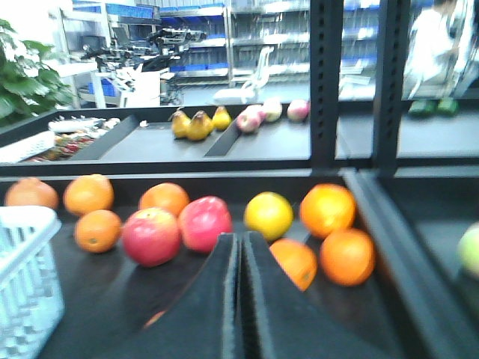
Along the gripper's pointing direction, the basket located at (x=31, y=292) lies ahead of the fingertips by 0.248 meters.
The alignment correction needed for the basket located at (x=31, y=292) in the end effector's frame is 0.236 meters left and 0.213 meters down.
